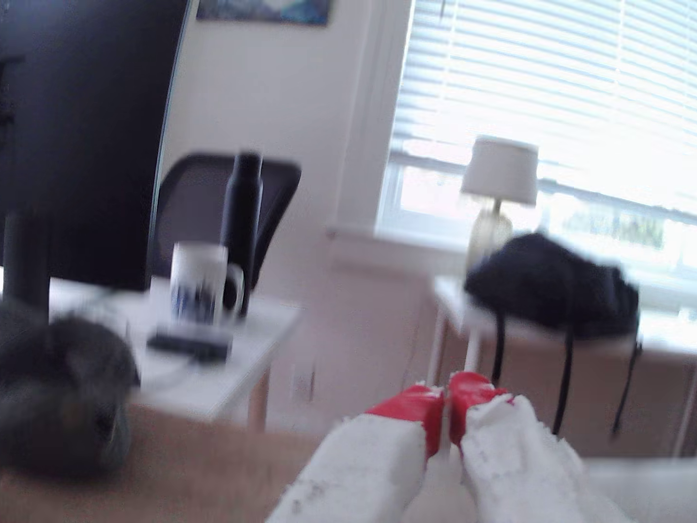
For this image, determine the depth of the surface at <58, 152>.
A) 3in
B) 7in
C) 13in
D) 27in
D)
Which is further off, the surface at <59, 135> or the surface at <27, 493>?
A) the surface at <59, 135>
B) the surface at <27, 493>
A)
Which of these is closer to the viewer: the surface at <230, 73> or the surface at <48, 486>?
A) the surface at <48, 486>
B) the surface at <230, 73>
A)
